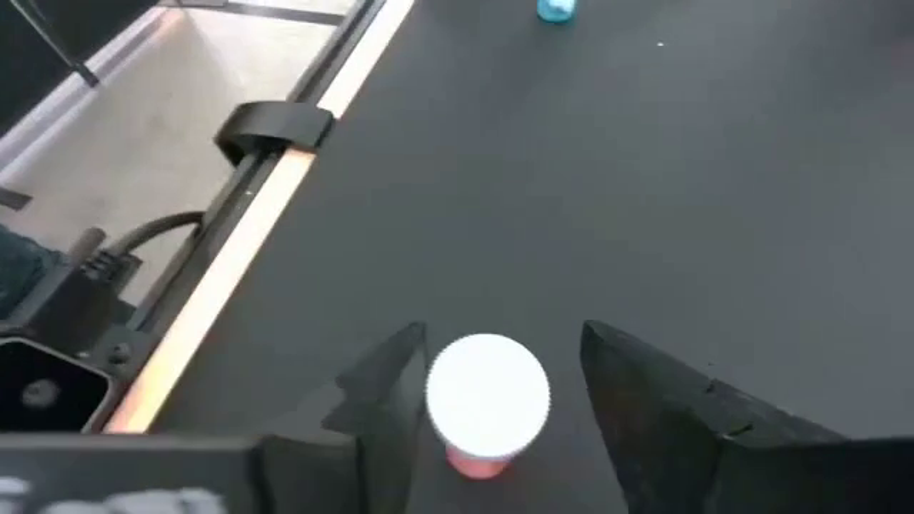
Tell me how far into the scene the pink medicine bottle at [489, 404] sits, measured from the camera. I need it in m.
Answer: 0.095 m
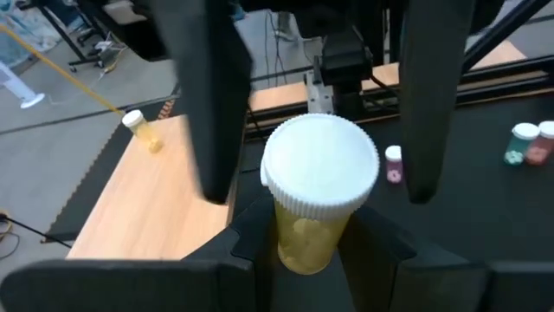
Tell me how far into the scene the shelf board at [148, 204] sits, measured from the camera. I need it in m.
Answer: 0.341 m
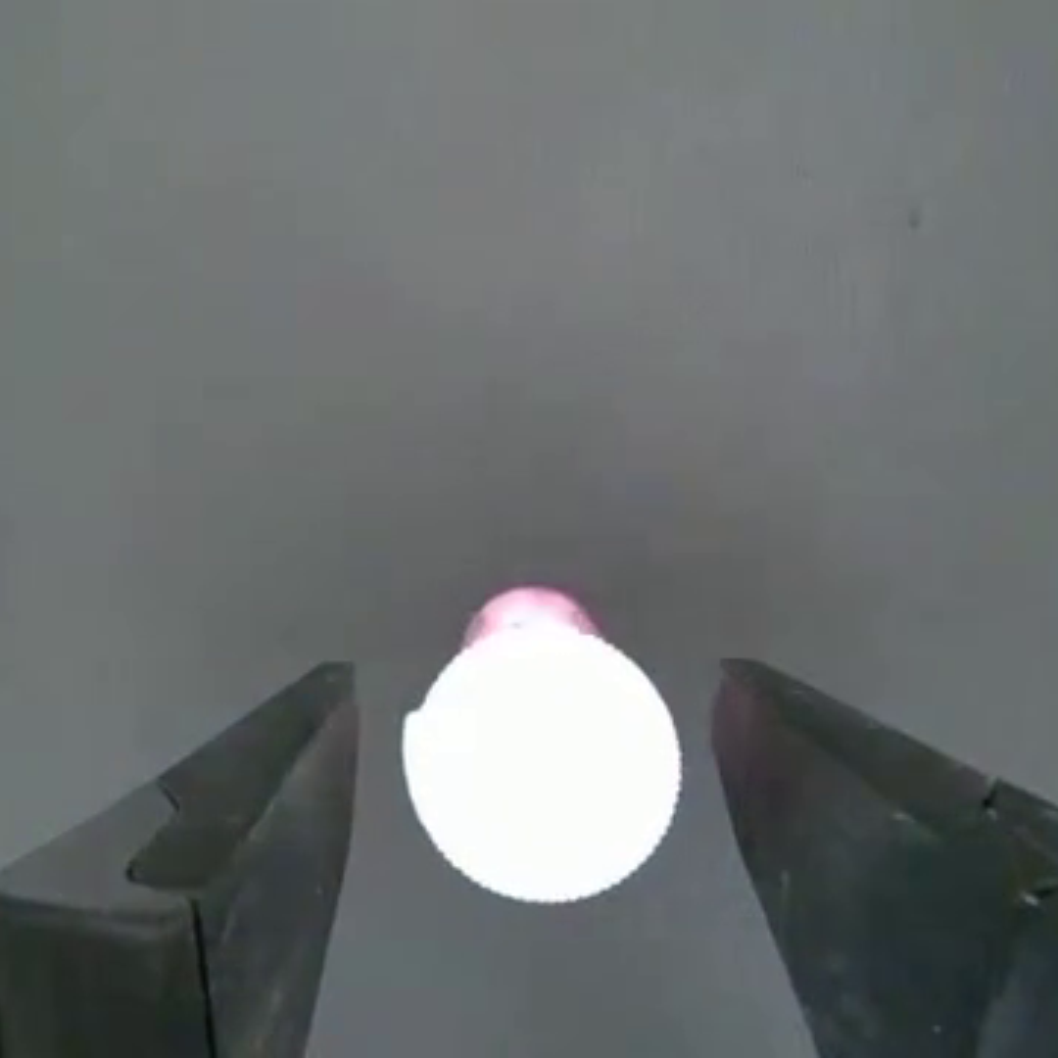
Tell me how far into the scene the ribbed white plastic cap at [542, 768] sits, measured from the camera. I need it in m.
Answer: 0.094 m
